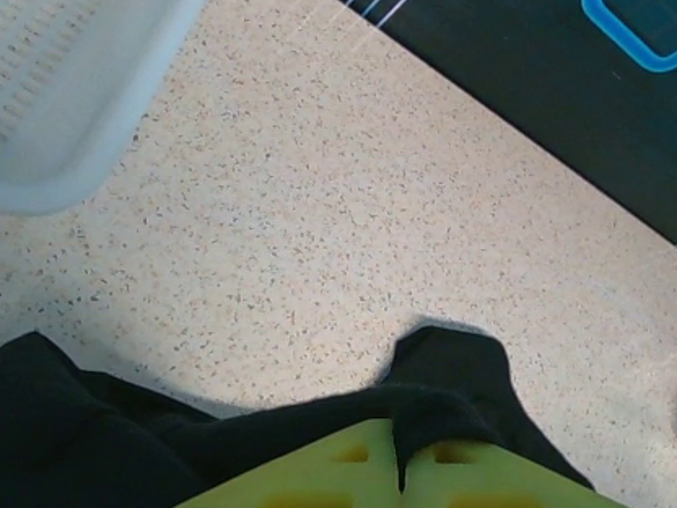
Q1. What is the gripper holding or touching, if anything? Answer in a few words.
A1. A black cloth

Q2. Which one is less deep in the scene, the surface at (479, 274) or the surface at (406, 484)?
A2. The surface at (406, 484).

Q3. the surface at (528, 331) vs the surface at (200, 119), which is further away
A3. The surface at (528, 331).

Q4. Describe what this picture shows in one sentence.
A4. A yellow-green gripper grasps a piece of black fabric over a speckled beige surface, with part of a white plastic basket or tray at the top left and a dark flat area with a blue-rimmed object at the top right.

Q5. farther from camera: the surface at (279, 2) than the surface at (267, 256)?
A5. Yes.

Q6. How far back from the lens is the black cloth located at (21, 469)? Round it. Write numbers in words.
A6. Twenty-eight centimetres.

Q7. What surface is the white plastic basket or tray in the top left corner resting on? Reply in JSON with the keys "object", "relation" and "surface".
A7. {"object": "white plastic basket or tray", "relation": "on", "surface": "speckled beige surface"}

